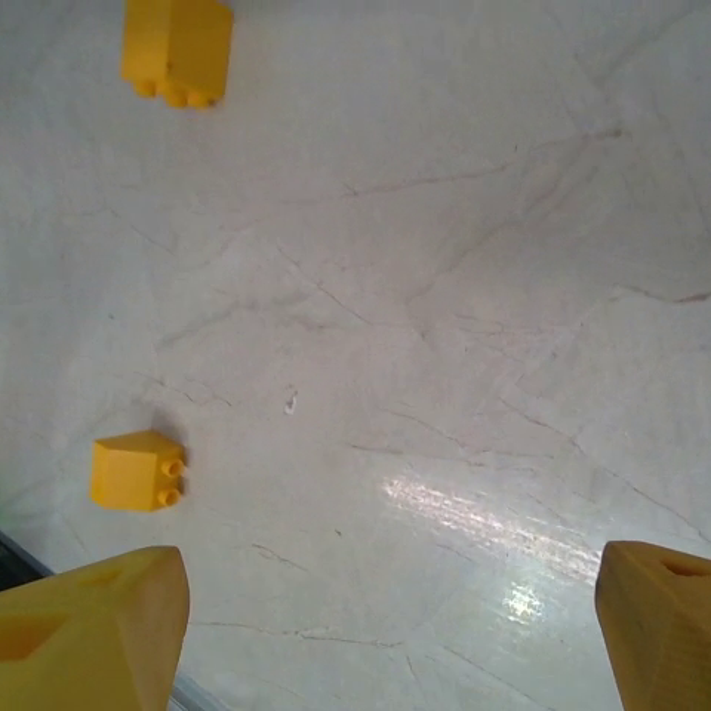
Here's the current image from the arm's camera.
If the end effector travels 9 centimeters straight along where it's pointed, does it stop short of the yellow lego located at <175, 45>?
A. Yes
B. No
A
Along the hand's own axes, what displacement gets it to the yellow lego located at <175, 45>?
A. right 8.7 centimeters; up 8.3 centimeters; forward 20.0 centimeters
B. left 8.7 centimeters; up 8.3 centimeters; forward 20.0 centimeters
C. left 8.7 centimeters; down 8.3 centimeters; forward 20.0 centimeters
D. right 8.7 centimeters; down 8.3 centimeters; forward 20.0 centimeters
B
